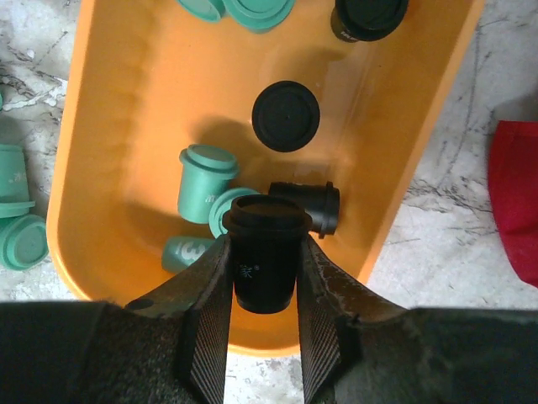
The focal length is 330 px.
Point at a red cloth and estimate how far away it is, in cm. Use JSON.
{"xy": [513, 170], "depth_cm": 21.2}
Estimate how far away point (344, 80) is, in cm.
20.7
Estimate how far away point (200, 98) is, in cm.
20.8
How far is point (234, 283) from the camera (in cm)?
9.0
